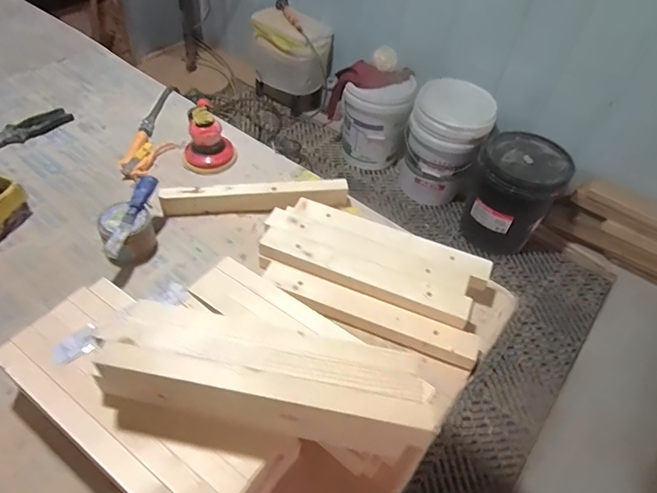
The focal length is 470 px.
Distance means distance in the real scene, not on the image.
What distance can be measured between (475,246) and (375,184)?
0.523 meters

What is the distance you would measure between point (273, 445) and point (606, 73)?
5.664ft

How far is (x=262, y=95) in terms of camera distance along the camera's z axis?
2.435 meters

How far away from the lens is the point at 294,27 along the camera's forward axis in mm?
2233

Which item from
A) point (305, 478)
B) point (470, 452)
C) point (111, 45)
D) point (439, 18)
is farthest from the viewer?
point (111, 45)

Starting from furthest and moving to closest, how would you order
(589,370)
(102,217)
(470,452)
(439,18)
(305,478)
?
(439,18), (589,370), (470,452), (102,217), (305,478)

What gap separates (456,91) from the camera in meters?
1.738

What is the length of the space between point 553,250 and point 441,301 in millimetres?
1429

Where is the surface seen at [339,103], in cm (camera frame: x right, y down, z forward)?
(4.8, -63.0, 206.8)

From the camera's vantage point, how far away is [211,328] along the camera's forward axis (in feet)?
1.788

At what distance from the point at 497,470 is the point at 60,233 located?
4.241 ft

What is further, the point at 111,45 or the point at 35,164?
the point at 111,45

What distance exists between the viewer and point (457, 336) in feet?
2.324

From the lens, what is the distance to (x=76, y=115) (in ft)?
3.379

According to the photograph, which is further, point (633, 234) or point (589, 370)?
point (633, 234)

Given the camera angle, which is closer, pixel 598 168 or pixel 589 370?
pixel 589 370

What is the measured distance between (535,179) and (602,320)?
2.243 feet

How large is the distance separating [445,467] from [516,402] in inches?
12.96

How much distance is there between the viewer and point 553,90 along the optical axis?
179.0 cm

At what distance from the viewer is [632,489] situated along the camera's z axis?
133.4 cm

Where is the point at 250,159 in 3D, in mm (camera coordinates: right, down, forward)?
(-167, -186, 1002)

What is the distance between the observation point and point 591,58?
166.5 cm

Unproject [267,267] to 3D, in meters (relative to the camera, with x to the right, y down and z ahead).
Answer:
(-0.103, 0.036, 0.781)
